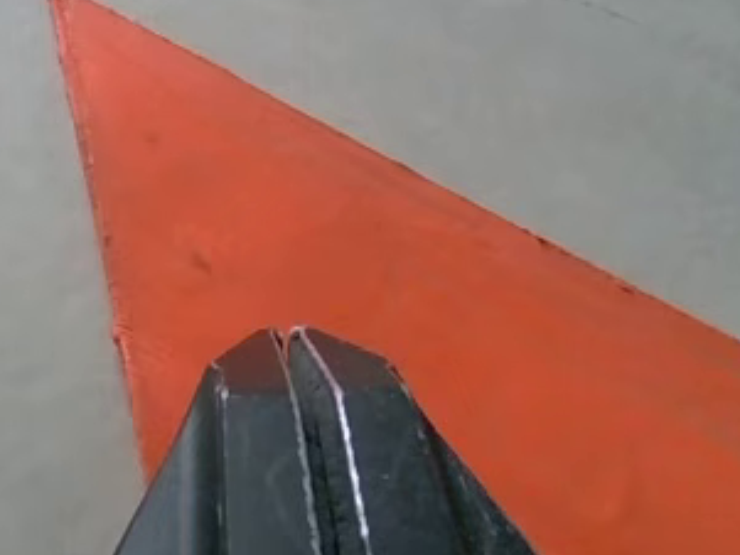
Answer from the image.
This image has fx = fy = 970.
Along the camera's viewing axis, the spot at pixel (485, 185) is 14 centimetres out.
Of the spot at pixel (421, 553) and the spot at pixel (185, 337), the lower depth value goes to the spot at pixel (421, 553).
Measured from the camera, the spot at pixel (566, 327) is 12 centimetres away.
Seen from the camera, the spot at pixel (94, 261) lies at a depth of 12 centimetres.
The spot at pixel (583, 219) is at a depth of 14 centimetres.
The depth of the spot at pixel (18, 1) is 14 centimetres.
The straight-line distance between the spot at pixel (18, 1) and the spot at pixel (485, 185) is 7 centimetres.
